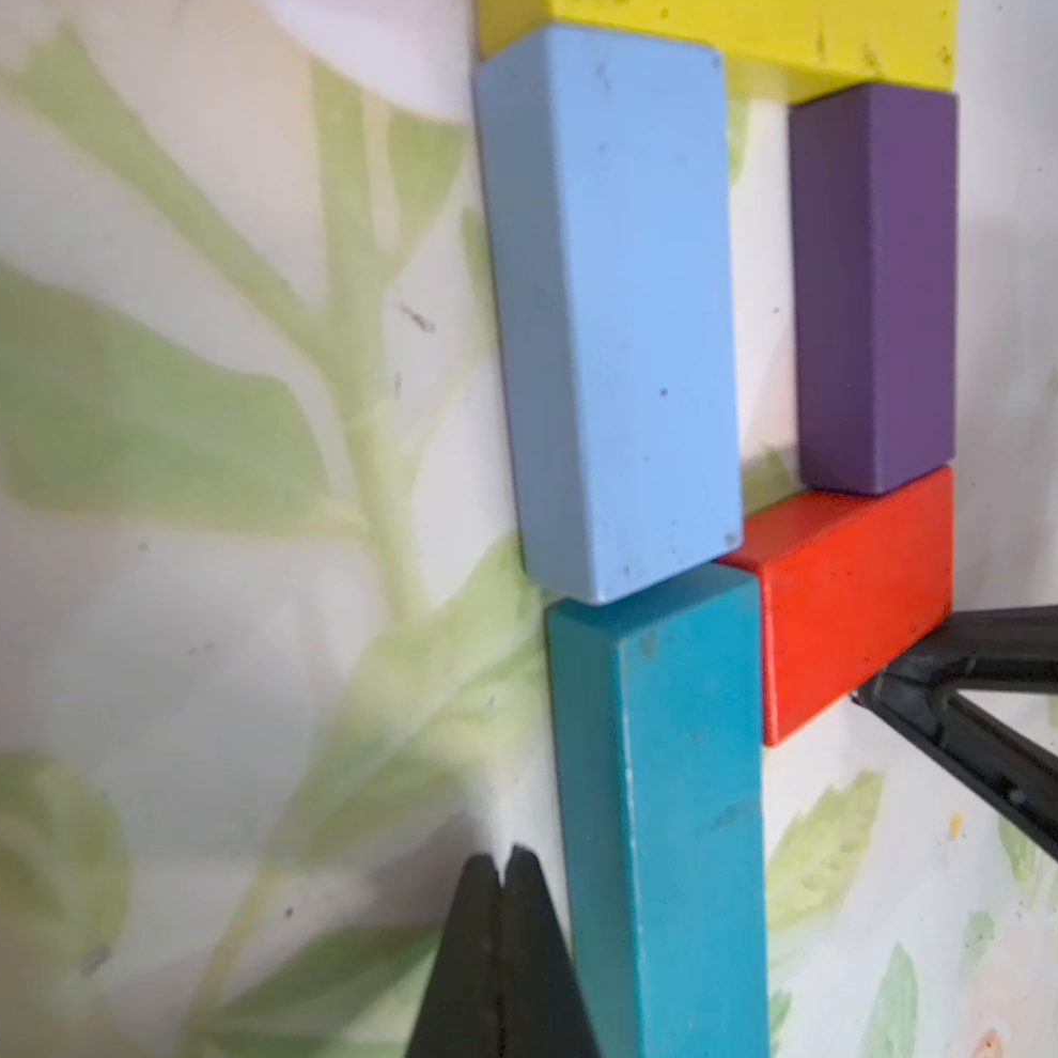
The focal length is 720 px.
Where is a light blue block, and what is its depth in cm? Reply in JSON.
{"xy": [598, 107], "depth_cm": 8.1}
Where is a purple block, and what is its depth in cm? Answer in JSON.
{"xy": [876, 134], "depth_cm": 11.2}
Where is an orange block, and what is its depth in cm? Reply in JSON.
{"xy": [848, 561], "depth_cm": 12.0}
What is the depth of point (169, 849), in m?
0.076
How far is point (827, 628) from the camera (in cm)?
12.0
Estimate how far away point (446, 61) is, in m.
0.084
